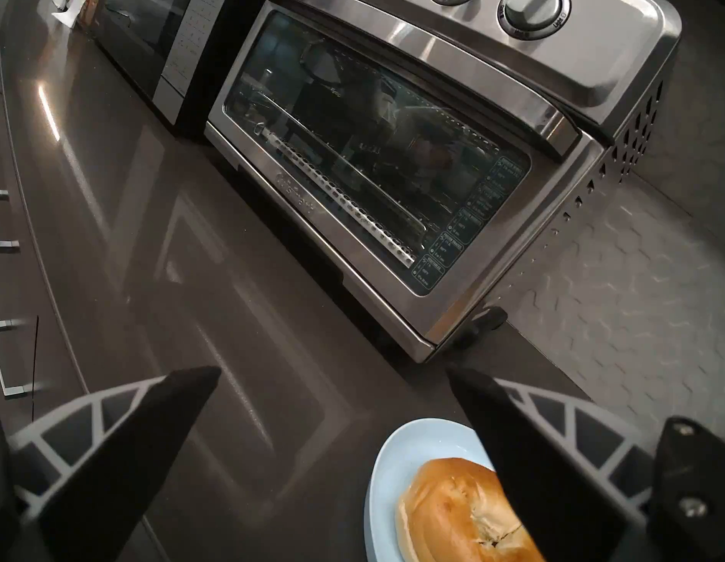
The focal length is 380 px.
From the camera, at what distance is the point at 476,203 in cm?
27.2

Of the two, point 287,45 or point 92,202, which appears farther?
point 287,45

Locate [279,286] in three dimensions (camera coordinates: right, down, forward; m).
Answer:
(-0.075, 0.005, 0.338)

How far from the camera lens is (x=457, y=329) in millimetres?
305

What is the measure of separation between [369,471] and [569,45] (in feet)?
0.994

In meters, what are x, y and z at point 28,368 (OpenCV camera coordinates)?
(-0.294, 0.079, 0.276)

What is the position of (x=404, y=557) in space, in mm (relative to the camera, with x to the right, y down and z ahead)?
(24, 149, 187)

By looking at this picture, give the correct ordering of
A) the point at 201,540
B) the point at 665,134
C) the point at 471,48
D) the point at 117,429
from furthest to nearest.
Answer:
the point at 665,134 → the point at 471,48 → the point at 201,540 → the point at 117,429

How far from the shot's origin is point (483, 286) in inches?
10.93

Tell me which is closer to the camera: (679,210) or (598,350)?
(679,210)

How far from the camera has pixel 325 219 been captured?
13.58 inches

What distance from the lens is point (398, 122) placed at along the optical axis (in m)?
0.302

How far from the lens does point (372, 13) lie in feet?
0.901

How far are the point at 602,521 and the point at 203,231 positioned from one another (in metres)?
0.353

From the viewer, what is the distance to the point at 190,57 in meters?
0.431

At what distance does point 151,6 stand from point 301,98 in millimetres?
381

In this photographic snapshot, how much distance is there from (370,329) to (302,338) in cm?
9.0

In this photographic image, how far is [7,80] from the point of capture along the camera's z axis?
345 millimetres

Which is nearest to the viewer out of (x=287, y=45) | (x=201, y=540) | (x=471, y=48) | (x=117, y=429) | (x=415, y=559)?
(x=117, y=429)

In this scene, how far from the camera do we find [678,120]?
1.514 feet

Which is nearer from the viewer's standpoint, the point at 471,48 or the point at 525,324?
the point at 471,48

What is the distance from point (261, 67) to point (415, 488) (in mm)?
423

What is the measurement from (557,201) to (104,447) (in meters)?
0.275
